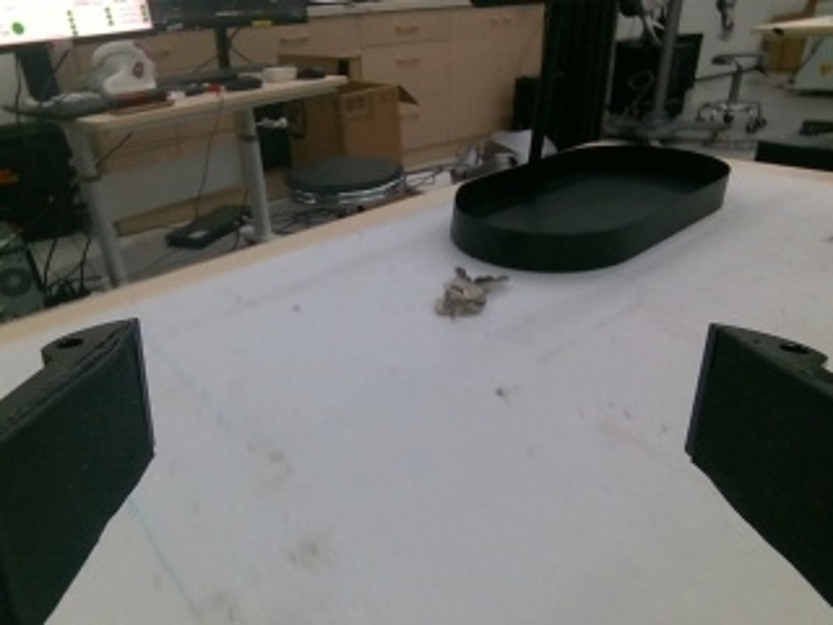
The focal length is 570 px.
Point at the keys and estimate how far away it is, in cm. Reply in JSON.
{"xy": [464, 290], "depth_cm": 37.7}
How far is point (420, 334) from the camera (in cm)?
33.9
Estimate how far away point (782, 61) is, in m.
4.327
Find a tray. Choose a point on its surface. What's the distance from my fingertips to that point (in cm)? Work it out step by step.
Where the fingertips would meet: pixel (410, 349), depth: about 11.4 cm
Tray: pixel (589, 201), depth: about 53.2 cm
Forward = object depth - fingertip depth = 53.2 - 11.4 = 41.8 cm
Right of the fingertips: about 20.5 cm
Down from the fingertips: about -11.2 cm
Total distance = sqrt(forward^2 + right^2 + down^2) = sqrt(41.8^2 + 20.5^2 + (-11.2)^2) = 47.9 cm
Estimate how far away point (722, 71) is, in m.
4.196
